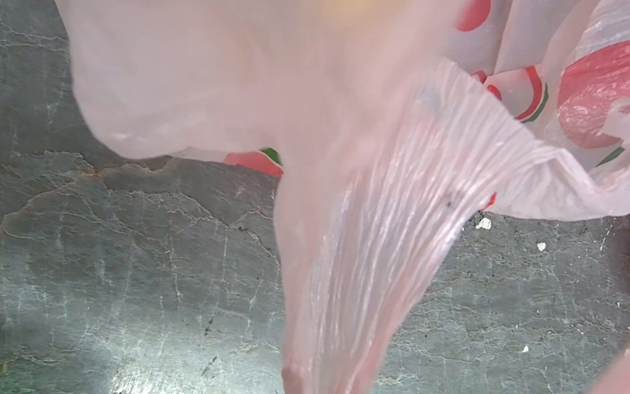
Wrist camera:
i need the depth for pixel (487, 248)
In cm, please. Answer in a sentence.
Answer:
Pixel (487, 248) is at a depth of 29.2 cm.
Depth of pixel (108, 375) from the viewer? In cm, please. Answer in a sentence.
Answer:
From the viewpoint of this photo, pixel (108, 375) is 21.4 cm away.
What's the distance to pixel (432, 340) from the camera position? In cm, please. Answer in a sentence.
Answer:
The range from the camera to pixel (432, 340) is 27.2 cm.
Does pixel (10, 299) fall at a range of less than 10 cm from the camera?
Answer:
nope
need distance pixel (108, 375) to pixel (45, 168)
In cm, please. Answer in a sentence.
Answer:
Measured in 3D, the distance from pixel (108, 375) to pixel (45, 168) is 11.3 cm.
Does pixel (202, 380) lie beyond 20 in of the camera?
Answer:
nope
